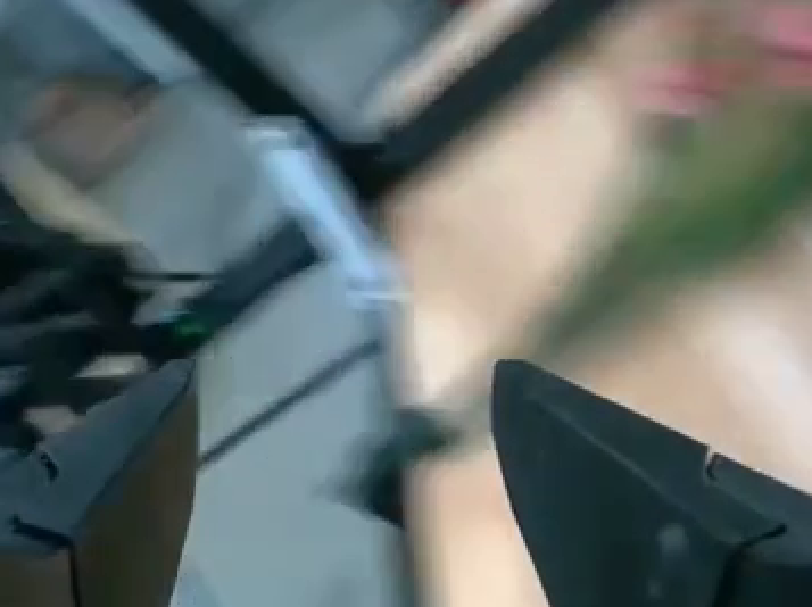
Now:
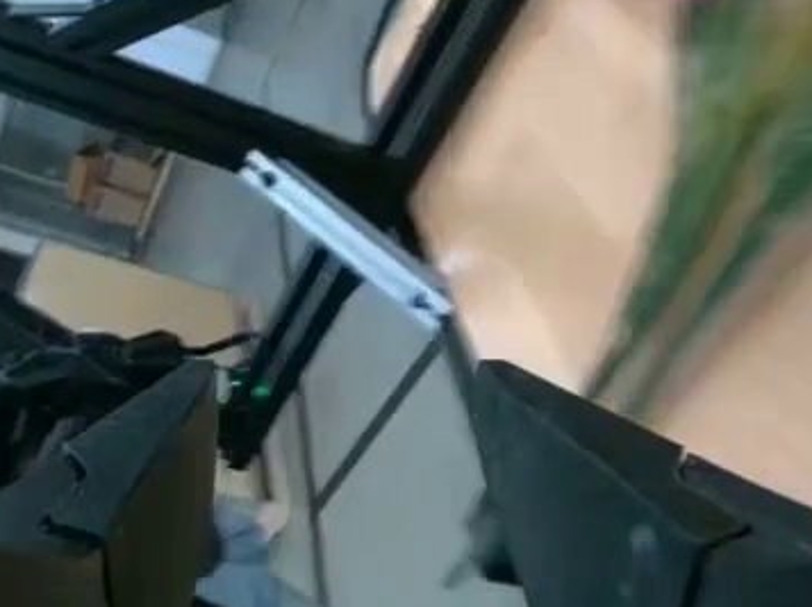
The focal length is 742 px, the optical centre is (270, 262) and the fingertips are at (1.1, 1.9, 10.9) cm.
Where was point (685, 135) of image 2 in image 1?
[632, 214]
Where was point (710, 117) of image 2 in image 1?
[655, 204]
